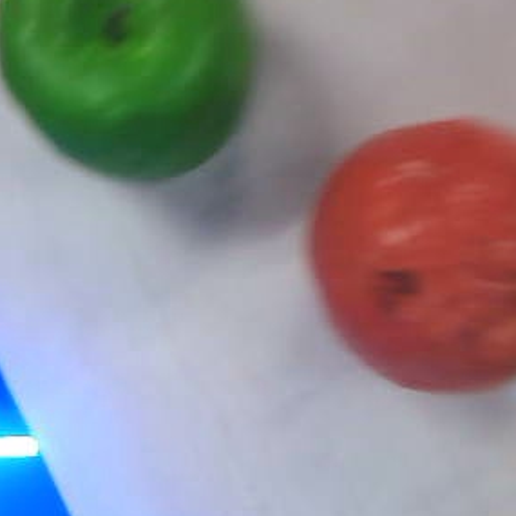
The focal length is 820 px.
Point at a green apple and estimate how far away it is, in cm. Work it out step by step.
Position in the image: (124, 40)
Edges: (0, 62), (250, 62)
Apparent span = 250 - 0 = 250 px
True span ≈ 7.6 cm
Depth = focal length × true span / apparent span = 820 × 7.6 / 250 = 24.9 cm
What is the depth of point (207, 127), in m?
0.250
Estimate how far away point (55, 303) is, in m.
0.314
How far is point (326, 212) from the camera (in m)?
0.229
